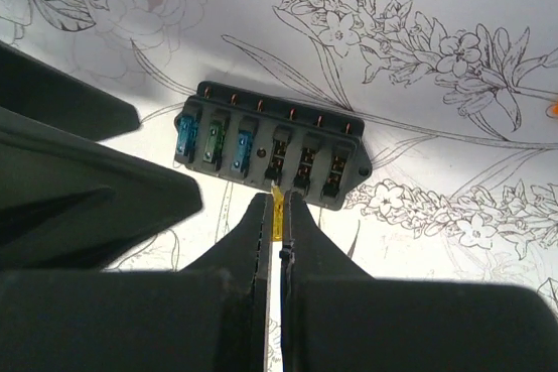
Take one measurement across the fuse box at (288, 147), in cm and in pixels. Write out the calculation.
Actual span ≈ 10.8 cm
Edge pixels: (177, 116), (372, 171)
Span in the image = √((372 - 177)² + (171 - 116)²) = 203 px
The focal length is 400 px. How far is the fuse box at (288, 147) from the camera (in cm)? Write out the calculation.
Depth = focal length × actual span / span in the image = 400 × 10.8 / 203 = 21.3 cm
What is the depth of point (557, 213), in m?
0.21
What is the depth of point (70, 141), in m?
0.11
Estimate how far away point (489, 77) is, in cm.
19.9
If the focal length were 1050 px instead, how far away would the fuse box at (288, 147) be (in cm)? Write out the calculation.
Depth = focal length × actual span / span in the image = 1050 × 10.8 / 203 = 55.9 cm
